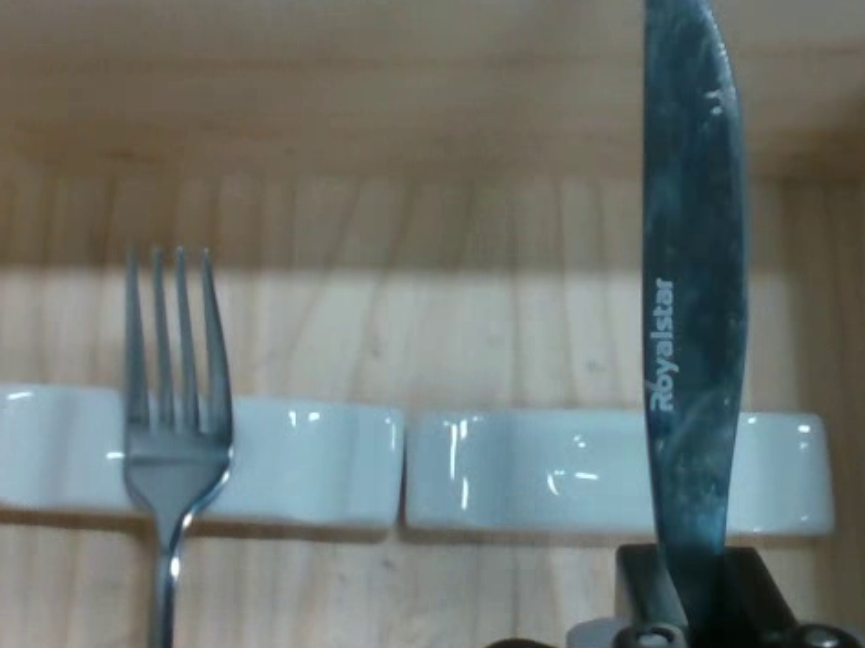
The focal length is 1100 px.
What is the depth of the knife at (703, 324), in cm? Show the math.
Actual size ≈ 1.6 cm
Edges: (643, 324), (747, 324)
Size in pixels = 747 - 643 = 104 px
Depth = focal length × actual size / size in pixels = 1100 × 1.6 / 104 = 16.9 cm
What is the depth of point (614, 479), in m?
0.296
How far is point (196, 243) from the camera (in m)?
0.323
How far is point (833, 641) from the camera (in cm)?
13.6
